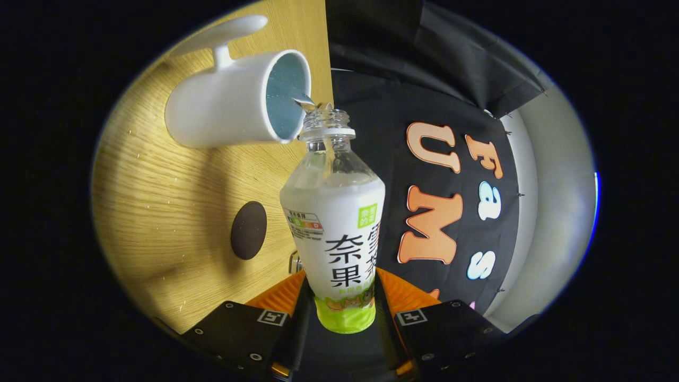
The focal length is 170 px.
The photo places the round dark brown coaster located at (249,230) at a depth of nine inches.
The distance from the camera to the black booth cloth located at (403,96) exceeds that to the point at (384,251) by six inches.
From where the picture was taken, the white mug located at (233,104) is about two inches away.
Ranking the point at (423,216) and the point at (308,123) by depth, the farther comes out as the point at (423,216).
